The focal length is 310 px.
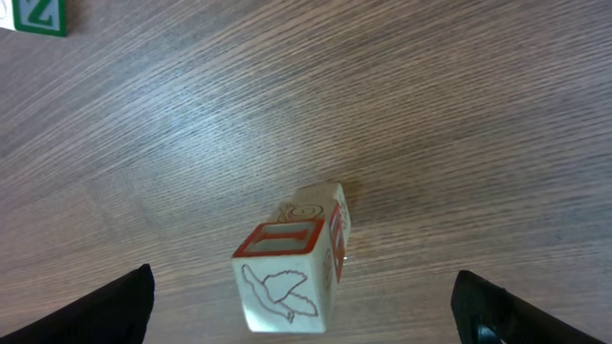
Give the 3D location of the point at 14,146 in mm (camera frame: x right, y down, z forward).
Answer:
(-232, -20, 247)

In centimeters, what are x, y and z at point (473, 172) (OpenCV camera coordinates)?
(9.3, 0.1, 16.8)

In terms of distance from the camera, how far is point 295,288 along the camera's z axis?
0.106 metres

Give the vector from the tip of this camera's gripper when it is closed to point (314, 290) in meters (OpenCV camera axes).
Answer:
(0.004, 0.005, 0.010)

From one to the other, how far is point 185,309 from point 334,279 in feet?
0.571

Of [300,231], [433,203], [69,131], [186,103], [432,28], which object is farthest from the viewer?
[69,131]

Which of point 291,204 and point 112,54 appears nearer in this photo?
point 291,204

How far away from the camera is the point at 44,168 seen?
245 mm

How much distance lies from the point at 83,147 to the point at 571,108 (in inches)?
12.07

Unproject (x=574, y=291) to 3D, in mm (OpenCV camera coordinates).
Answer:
(151, 67, 171)

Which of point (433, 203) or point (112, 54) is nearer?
point (433, 203)

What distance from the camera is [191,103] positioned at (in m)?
0.199

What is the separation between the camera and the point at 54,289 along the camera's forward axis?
27.9cm

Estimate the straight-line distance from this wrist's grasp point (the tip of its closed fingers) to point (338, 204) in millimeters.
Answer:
76

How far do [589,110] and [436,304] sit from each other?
0.436 feet

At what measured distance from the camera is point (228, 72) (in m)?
0.188

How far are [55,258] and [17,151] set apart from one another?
0.096 metres

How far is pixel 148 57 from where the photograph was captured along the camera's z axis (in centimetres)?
19.9

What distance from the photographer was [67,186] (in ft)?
0.802

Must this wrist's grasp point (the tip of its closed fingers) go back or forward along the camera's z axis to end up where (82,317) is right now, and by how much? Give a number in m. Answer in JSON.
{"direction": "back", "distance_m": 0.029}

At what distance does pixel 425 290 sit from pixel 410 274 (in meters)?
0.014

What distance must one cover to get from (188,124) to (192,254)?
97mm

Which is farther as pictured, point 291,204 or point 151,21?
point 151,21

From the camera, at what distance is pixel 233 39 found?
18.2 centimetres

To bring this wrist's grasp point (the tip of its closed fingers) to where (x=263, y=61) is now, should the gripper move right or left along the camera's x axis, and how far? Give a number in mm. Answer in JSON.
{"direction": "left", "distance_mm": 23}

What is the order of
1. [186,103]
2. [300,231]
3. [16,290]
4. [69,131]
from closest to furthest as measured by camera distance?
[300,231]
[186,103]
[69,131]
[16,290]

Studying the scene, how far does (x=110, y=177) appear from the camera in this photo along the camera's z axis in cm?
23.1
